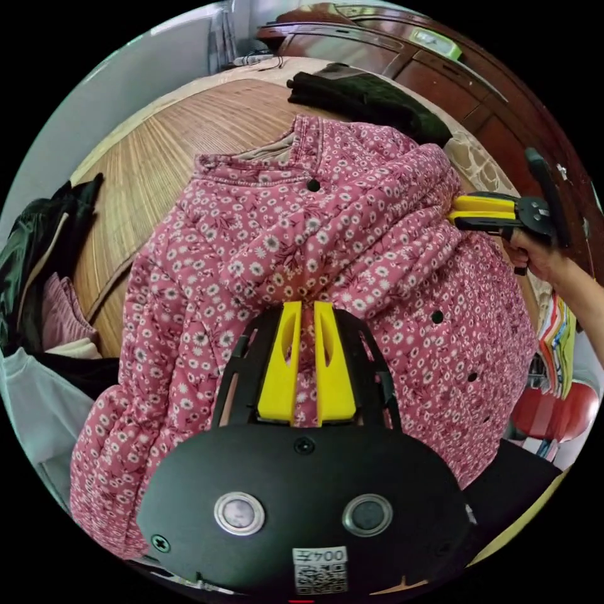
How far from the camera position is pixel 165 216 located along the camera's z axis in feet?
0.58

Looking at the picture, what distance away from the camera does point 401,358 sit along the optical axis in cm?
16.4

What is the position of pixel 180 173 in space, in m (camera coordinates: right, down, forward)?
(-0.195, -0.211, 0.189)

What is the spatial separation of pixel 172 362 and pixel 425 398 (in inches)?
10.68

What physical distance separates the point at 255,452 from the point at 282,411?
20 millimetres

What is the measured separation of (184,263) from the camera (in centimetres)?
14.5

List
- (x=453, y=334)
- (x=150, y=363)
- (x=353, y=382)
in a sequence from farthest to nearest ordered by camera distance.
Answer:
(x=453, y=334) > (x=150, y=363) > (x=353, y=382)

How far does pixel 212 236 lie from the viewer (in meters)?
0.16

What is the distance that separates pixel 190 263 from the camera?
0.15 m

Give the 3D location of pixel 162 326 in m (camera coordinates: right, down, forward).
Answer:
(-0.138, 0.018, 0.140)

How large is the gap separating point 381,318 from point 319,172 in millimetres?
198

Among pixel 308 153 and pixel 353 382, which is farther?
pixel 308 153

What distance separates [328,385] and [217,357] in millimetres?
114

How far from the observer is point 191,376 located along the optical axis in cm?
13.7

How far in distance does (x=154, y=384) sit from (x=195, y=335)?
64mm

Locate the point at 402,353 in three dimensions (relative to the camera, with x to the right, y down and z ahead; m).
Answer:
(0.101, 0.048, 0.164)

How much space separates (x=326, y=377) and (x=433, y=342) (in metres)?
0.17

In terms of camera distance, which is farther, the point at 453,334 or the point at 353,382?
the point at 453,334

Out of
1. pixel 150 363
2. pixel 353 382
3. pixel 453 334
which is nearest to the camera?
pixel 353 382

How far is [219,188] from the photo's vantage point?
6.30 inches

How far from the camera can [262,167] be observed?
175 mm

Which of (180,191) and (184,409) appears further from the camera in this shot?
(180,191)

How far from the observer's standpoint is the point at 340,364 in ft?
0.26
